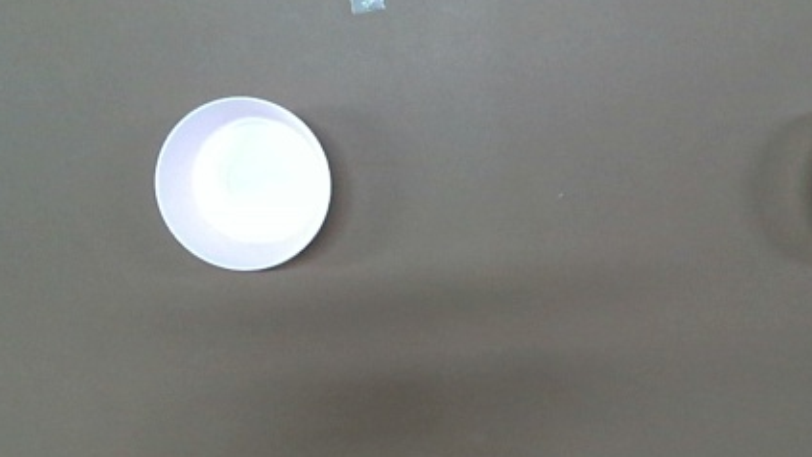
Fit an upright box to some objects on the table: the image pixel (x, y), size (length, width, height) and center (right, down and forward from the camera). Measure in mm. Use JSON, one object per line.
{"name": "white bowl", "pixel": [242, 183], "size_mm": [121, 114, 33], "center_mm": [-115, -32, 548]}

